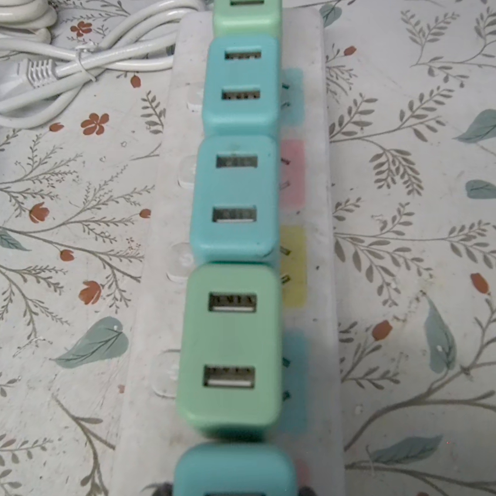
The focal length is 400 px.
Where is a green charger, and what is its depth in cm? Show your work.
Position in the image: (229, 344)
Endpoints: (182, 348), (282, 351)
Size in pixels = sqrt((282 - 182)^2 + (351 - 348)^2) = 100 px
True size ≈ 2.5 cm
Distance from the camera = focal length * true size / size in pixels = 400 * 2.5 / 100 = 10.0 cm
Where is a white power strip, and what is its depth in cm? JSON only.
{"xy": [158, 307], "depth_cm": 15.4}
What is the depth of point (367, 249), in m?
0.190
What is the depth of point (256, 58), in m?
0.136
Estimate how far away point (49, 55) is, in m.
0.235
